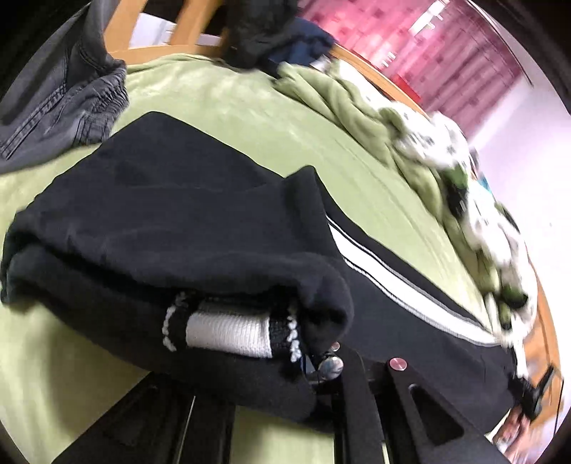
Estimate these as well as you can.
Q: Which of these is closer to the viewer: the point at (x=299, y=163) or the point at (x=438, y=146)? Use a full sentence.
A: From the camera's viewpoint, the closer of the point at (x=299, y=163) and the point at (x=438, y=146) is the point at (x=299, y=163).
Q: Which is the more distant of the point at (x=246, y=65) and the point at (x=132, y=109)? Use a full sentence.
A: Of the two, the point at (x=246, y=65) and the point at (x=132, y=109), the farther is the point at (x=246, y=65).
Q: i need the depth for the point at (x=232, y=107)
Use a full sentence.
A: The distance from the camera to the point at (x=232, y=107) comes out to 32.7 centimetres.
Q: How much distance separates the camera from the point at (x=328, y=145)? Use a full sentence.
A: Seen from the camera, the point at (x=328, y=145) lies at a depth of 42.9 centimetres.
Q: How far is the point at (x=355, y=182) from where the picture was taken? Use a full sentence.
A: The point at (x=355, y=182) sits 38.4 centimetres from the camera.
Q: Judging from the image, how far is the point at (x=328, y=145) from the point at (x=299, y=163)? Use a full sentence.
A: A string stretched from the point at (x=328, y=145) to the point at (x=299, y=163) would measure 16.2 centimetres.
